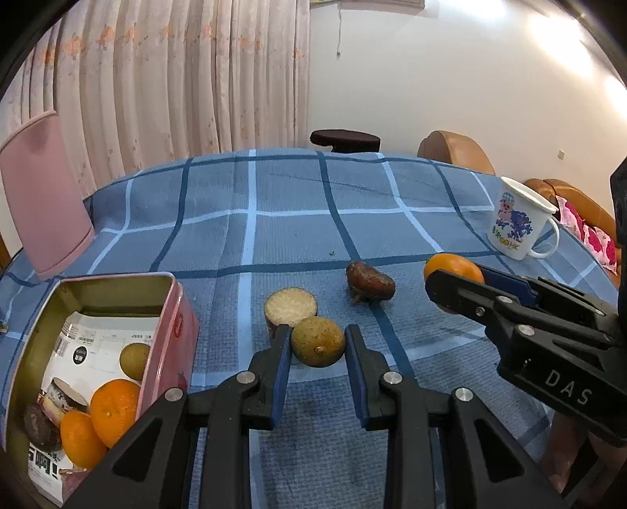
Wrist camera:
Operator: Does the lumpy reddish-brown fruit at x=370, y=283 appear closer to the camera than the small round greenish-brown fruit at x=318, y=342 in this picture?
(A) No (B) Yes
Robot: A
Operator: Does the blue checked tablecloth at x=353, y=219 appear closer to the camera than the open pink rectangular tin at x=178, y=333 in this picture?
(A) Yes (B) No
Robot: B
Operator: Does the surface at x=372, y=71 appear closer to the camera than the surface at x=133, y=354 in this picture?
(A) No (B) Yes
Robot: A
